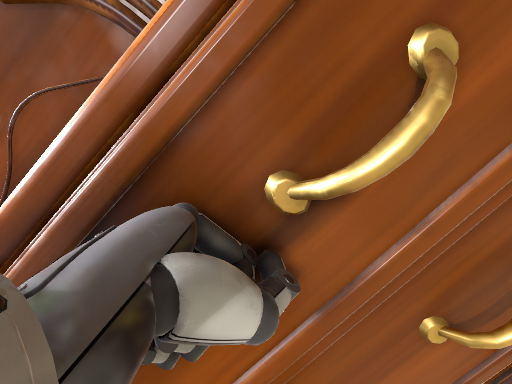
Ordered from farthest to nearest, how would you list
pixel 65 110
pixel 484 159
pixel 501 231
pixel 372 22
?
pixel 65 110 > pixel 501 231 > pixel 484 159 > pixel 372 22

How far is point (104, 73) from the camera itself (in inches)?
8.02

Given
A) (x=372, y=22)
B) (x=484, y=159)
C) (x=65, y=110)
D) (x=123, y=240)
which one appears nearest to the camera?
(x=123, y=240)

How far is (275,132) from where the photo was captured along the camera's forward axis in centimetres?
13.0

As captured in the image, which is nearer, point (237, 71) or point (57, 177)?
point (237, 71)

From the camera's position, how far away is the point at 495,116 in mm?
136

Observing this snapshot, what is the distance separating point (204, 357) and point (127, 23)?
8.92 inches

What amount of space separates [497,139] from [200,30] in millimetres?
158

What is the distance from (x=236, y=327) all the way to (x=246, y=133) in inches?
3.27

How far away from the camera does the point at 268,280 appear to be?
115 millimetres

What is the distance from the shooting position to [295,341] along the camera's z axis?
0.530 feet

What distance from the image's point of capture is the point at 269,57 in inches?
4.75

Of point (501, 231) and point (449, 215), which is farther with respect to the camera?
point (501, 231)

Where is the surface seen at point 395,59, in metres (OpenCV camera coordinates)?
(0.064, -0.060, 0.125)

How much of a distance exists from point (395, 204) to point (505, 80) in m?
0.077

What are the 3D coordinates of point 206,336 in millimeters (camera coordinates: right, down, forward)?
(-14, 40, 77)

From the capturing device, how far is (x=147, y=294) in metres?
0.066

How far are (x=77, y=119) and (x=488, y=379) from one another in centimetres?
34.6

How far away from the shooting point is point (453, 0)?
0.393ft

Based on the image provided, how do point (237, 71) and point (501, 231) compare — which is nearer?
point (237, 71)

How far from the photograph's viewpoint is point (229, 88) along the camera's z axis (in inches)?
4.84

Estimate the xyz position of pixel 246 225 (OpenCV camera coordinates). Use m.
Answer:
(-0.005, 0.017, 0.143)

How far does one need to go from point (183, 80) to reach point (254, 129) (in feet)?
0.122
